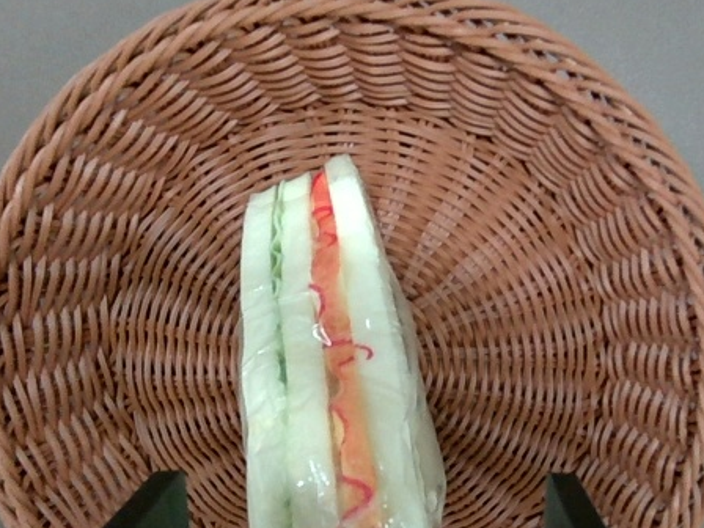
| the basket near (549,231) position wrt fingertips | 0.07 metres to the right, then 0.06 metres up, then 0.11 metres forward |
